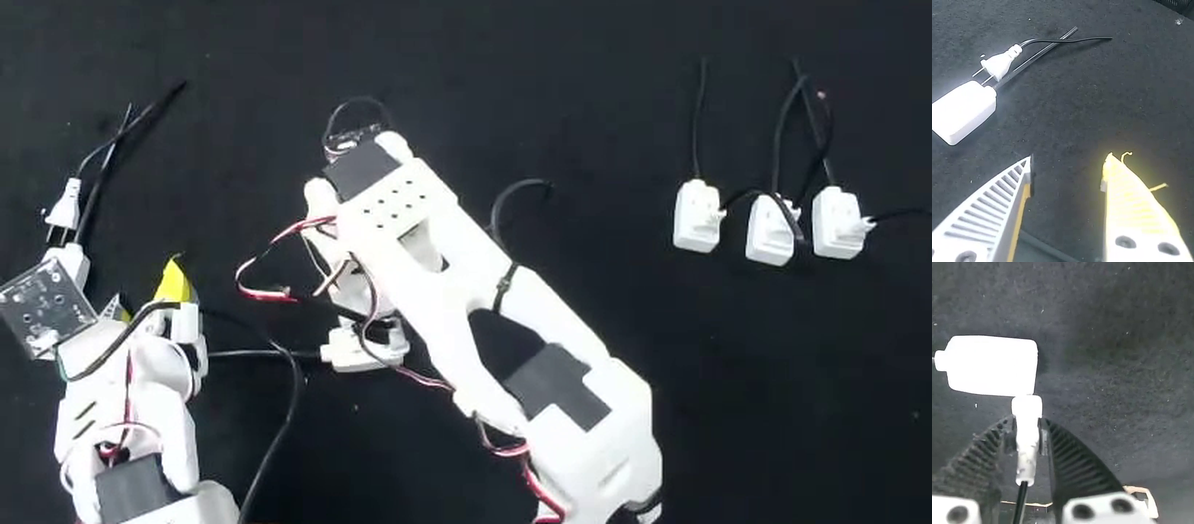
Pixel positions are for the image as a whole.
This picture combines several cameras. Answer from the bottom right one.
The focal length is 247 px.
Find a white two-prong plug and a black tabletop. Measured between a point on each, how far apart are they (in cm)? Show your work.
White two-prong plug: pixel (1027, 440), depth ≈ 12.8 cm
Black tabletop: pixel (1131, 343), depth ≈ 14.6 cm
Difference across the image ≈ 8.0 cm
Depth difference = 14.6 − 12.8 = 1.8 cm
Straight-line distance = √(difference across the image² + depth difference²) = √(8.0² + 1.8²) = 8.2 cm
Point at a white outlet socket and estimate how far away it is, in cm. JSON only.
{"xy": [991, 365], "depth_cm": 13.3}
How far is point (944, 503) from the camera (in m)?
0.076
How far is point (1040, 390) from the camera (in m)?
0.166
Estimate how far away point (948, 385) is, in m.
0.162
